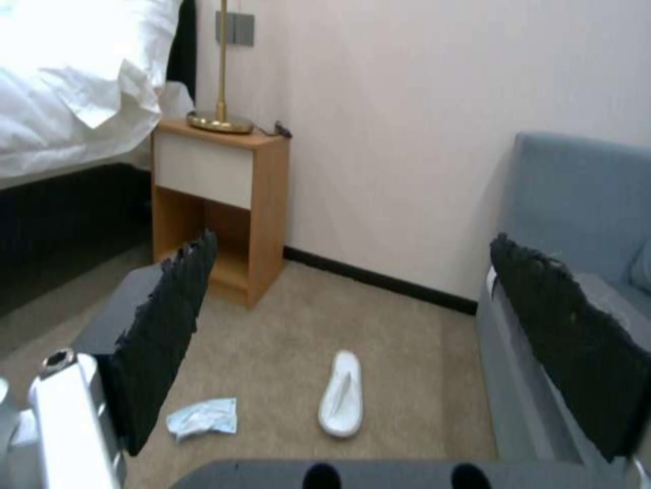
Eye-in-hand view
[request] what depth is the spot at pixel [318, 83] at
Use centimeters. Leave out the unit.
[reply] 132.6
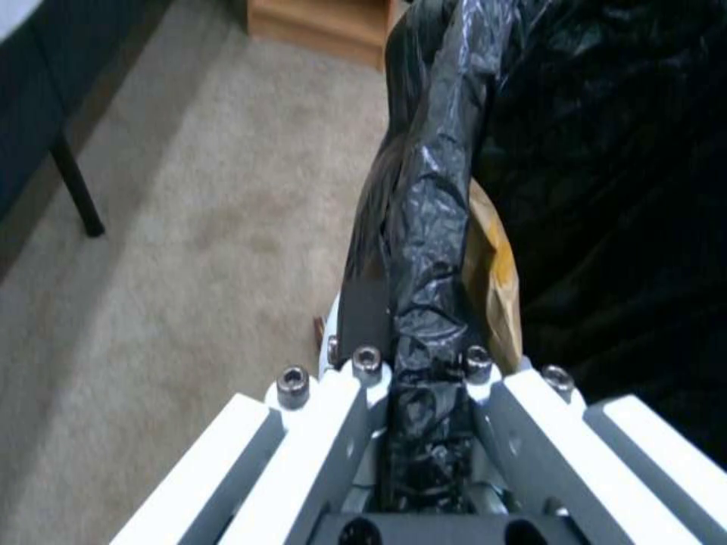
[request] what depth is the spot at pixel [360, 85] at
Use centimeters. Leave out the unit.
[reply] 101.2
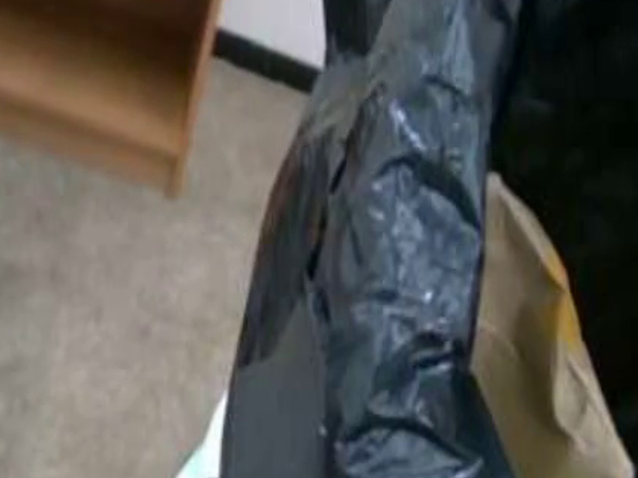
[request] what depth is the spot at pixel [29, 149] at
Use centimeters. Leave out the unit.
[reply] 107.8
